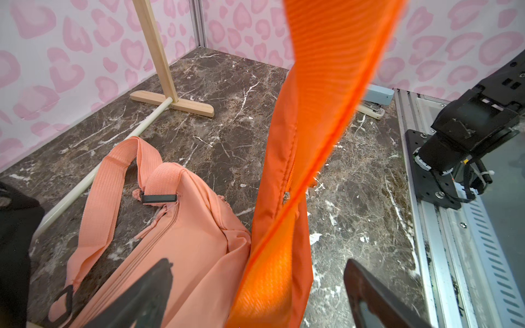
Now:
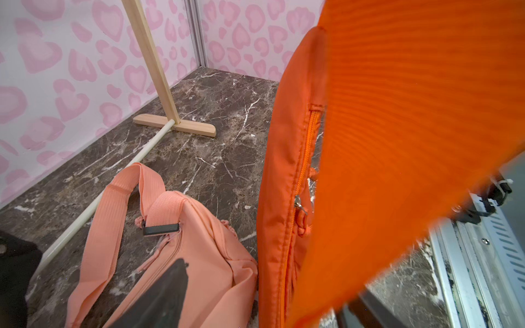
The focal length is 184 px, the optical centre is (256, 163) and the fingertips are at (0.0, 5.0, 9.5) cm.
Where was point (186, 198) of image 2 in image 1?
[184, 169]
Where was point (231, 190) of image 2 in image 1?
[228, 169]
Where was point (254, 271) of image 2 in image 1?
[248, 240]
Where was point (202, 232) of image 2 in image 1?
[199, 203]
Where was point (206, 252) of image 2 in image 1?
[203, 221]
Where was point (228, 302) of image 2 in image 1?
[221, 267]
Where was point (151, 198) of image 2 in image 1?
[148, 170]
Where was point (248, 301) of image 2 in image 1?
[241, 267]
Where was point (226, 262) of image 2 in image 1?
[222, 232]
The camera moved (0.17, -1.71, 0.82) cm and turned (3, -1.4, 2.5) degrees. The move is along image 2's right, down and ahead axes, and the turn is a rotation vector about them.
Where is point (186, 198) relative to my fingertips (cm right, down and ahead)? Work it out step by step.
Match in image 1: (184, 169)
Lens distortion: small, but non-square pixels can throw off triangulation
Depth by eye: about 22.7 cm
Right of the camera: about -8.7 cm
Down from the camera: about 4.1 cm
From the fingertips = (right, down, depth) - fingertips = (-8.7, 4.1, 22.7) - (0.0, 5.0, 9.5) = (-8.7, -0.9, 13.2) cm
Would closing now pinch that exact spot? no
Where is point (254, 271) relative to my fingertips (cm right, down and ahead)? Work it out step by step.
Match in image 1: (248, 240)
Lens distortion: small, but non-square pixels can throw off triangulation
Depth by eye: about 22.6 cm
Right of the camera: about -0.2 cm
Down from the camera: about 12.4 cm
From the fingertips = (right, down, depth) - fingertips = (-0.2, 12.4, 22.6) - (0.0, 5.0, 9.5) = (-0.2, 7.4, 13.1) cm
Would closing now pinch that exact spot? no
